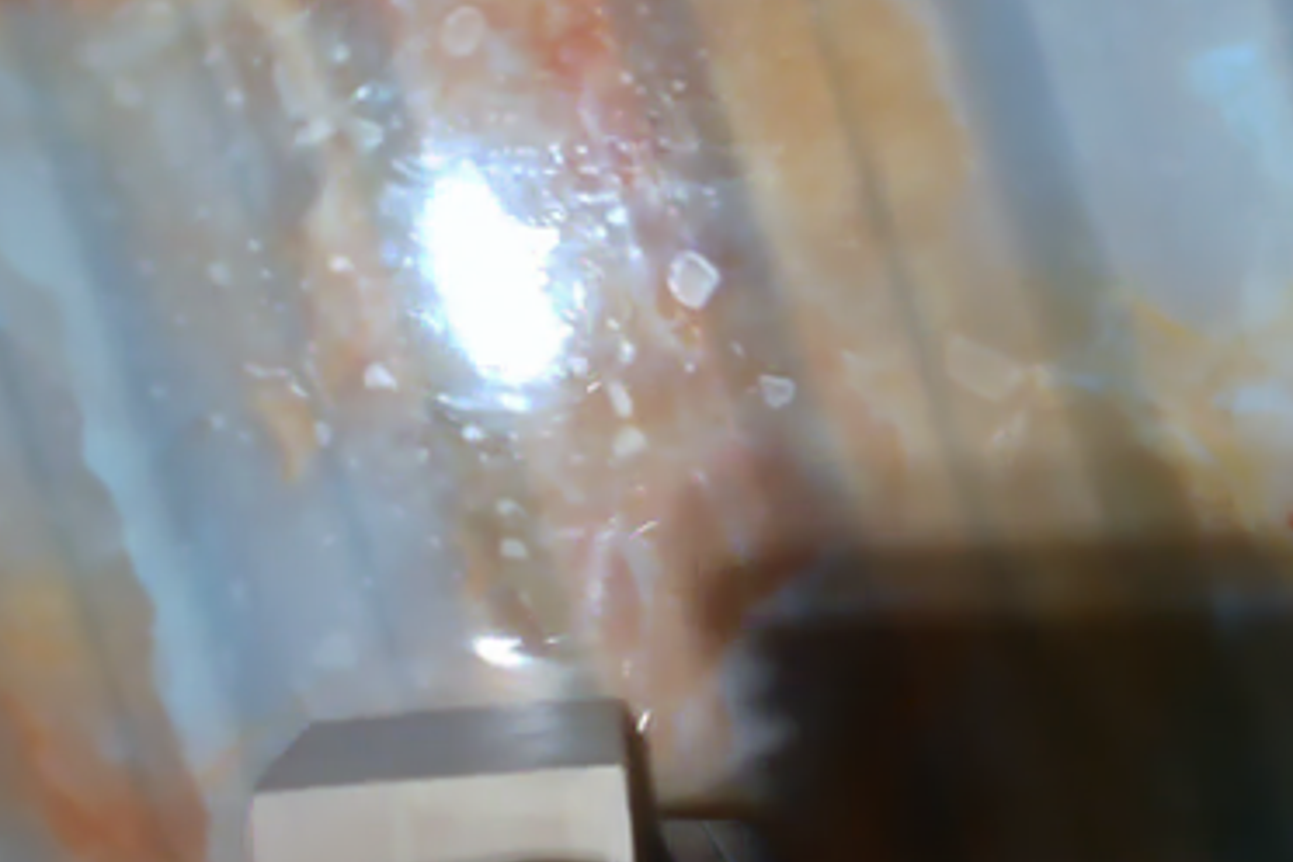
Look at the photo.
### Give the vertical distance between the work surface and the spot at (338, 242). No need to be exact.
0 cm

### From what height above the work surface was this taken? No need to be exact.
24 cm

